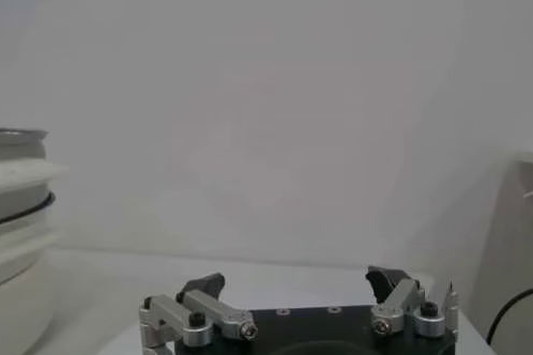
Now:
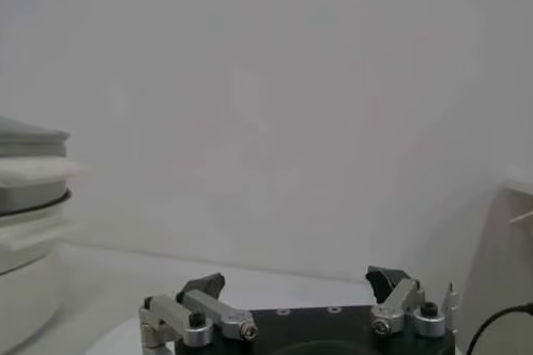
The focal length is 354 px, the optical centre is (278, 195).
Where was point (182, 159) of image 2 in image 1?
[175, 152]
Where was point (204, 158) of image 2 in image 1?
[198, 149]
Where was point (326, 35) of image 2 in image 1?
[320, 8]
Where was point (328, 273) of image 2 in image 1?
[335, 261]
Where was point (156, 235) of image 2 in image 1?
[154, 233]
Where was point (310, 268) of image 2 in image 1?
[317, 258]
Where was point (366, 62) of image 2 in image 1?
[364, 35]
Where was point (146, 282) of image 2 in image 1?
[145, 285]
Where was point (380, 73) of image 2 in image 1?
[380, 45]
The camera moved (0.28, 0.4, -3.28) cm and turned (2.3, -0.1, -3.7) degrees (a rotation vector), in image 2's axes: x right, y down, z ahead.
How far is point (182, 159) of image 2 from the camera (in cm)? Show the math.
Match in image 1: (175, 152)
Lens distortion: small
Corrected for the turn = (175, 152) rotated by (-2.3, 0.1, 3.7) degrees = (179, 160)
Disparity in x = 179 − 182 = -3 px, too small to triangulate
Estimated depth ≈ 63.6 cm
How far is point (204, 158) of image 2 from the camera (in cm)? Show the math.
Match in image 1: (198, 149)
Lens distortion: small
Corrected for the turn = (198, 149) rotated by (-2.3, 0.1, 3.7) degrees = (202, 158)
Disparity in x = 202 − 204 = -2 px, too small to triangulate
Estimated depth ≈ 63.1 cm
